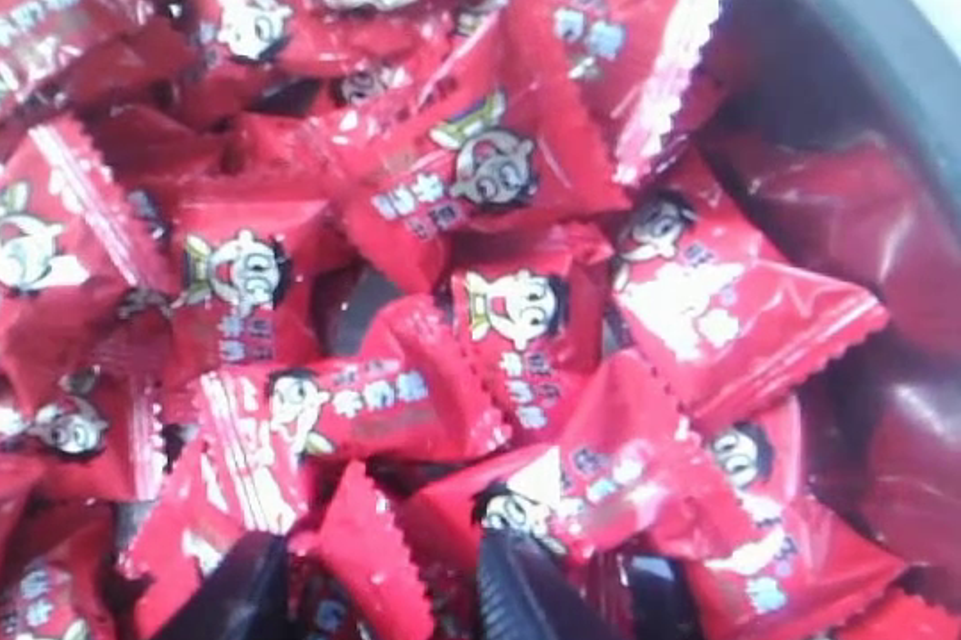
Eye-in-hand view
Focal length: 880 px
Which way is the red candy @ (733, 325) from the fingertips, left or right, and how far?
4.9 cm right
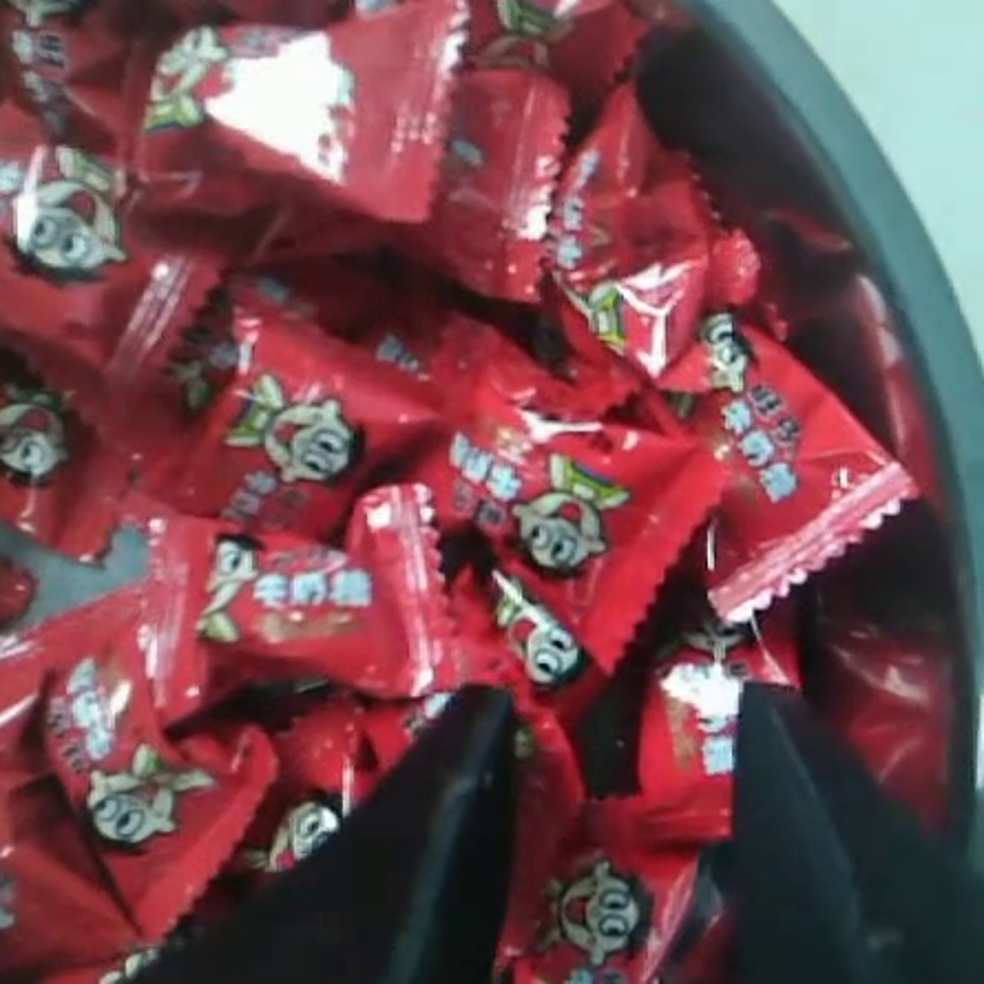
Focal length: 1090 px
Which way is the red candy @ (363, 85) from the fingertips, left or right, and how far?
3.0 cm left
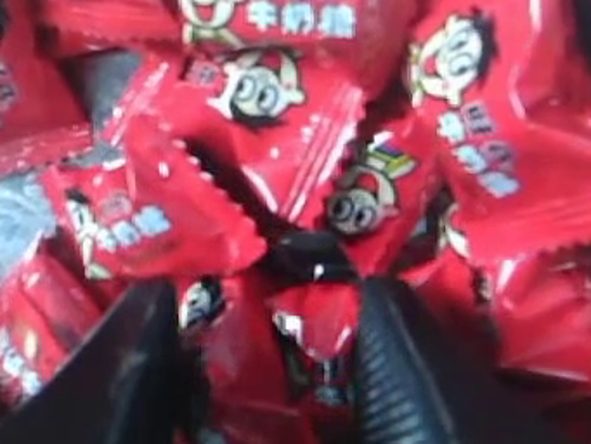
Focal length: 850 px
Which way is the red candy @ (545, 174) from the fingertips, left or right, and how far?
3.4 cm right
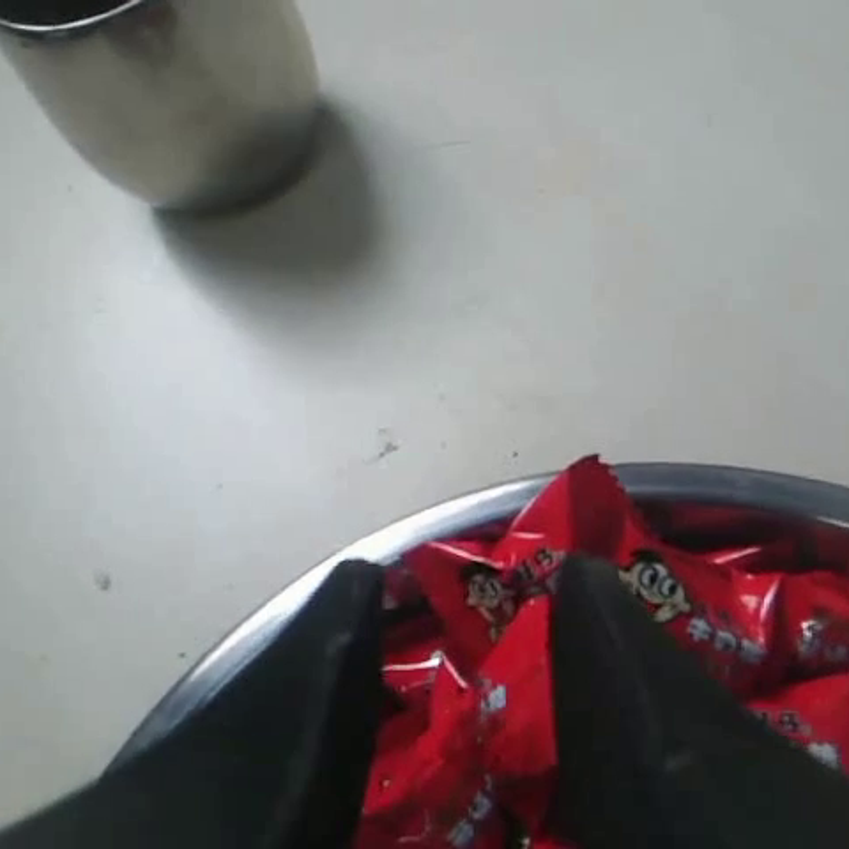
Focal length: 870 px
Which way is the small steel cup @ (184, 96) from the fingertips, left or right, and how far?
7.0 cm left
